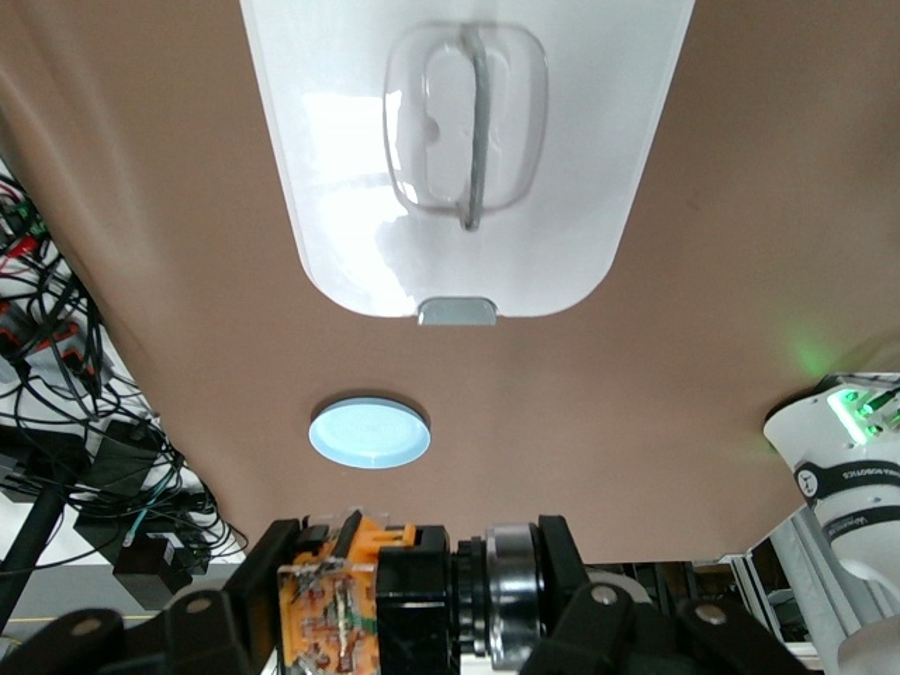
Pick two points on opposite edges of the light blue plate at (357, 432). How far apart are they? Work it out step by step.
True size: about 18.3 cm
Edge pixels: (310, 433), (429, 433)
Size in the image = 429 - 310 = 119 px
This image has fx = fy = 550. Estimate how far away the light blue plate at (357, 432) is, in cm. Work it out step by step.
Distance from the camera = focal length * true size / size in the image = 550 * 18.3 / 119 = 84.6 cm
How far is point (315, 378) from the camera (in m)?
0.756
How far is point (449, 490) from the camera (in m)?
1.017
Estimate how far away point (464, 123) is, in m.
0.329
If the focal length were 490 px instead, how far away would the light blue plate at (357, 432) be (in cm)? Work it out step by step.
Distance from the camera = focal length * true size / size in the image = 490 * 18.3 / 119 = 75.4 cm
